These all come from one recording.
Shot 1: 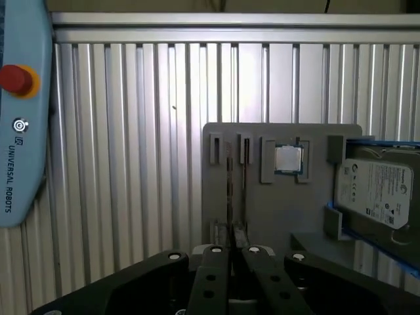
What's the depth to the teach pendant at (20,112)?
11.5 inches

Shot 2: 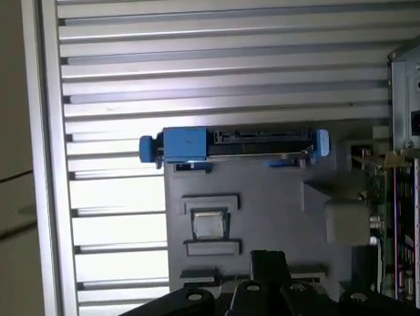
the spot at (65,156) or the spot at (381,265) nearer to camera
The spot at (381,265)

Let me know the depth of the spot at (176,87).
14.9 inches

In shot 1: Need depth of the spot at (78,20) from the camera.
12.3 inches

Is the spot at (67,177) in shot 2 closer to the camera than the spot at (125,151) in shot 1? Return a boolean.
False

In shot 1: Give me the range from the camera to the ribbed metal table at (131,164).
13.1 inches

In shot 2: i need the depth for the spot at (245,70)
14.7 inches

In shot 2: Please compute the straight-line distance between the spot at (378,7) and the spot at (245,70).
6.0 inches

